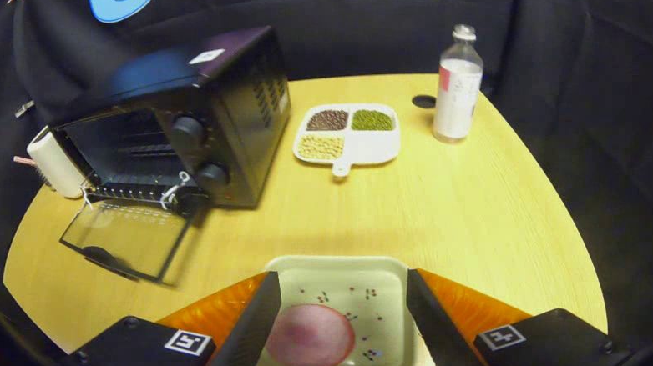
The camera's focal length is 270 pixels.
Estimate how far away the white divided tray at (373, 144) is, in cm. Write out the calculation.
Actual span: about 15.4 cm
Edge pixels: (296, 140), (400, 140)
Apparent span = 400 - 296 = 104 px
Distance from the camera = focal length * actual span / apparent span = 270 * 15.4 / 104 = 40.0 cm
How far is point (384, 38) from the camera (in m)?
0.66
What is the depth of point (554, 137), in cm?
63.9
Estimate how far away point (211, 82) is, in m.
0.21
